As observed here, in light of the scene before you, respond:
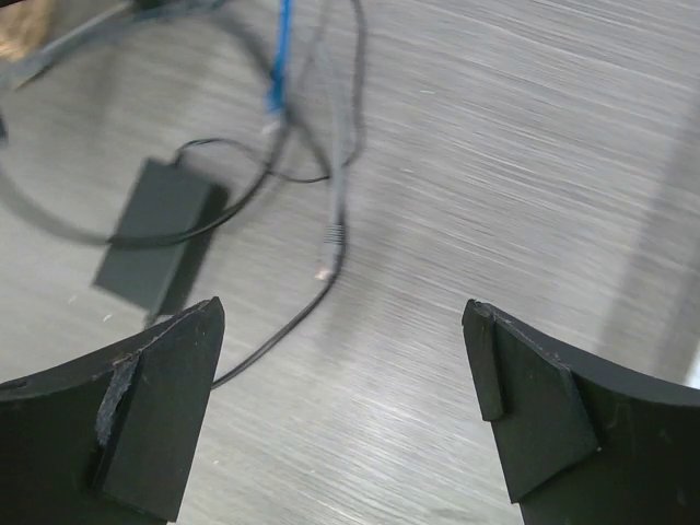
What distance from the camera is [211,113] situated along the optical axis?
1.140 ft

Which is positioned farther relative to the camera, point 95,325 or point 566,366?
point 95,325

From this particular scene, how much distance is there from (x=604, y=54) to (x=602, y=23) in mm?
24

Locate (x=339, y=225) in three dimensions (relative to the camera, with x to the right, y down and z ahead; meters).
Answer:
(-0.009, -0.028, 0.331)

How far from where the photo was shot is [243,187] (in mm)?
341

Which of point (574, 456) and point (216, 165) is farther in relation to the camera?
point (216, 165)

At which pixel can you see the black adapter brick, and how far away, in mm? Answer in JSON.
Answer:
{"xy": [153, 232], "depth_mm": 308}

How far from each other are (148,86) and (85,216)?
119 mm

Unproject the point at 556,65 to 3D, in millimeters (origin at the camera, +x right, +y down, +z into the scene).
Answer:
(155, -150, 322)

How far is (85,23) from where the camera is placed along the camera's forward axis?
365 mm

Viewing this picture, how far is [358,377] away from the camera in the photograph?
1.053 feet

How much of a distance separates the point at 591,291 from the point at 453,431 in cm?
14.2

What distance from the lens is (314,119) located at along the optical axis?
339 millimetres

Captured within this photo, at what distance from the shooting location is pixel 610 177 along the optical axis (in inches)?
12.28

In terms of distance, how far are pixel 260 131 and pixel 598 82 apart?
0.856ft

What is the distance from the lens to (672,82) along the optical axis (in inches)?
12.29

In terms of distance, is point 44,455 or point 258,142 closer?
point 44,455

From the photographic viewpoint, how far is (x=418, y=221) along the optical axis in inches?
12.77
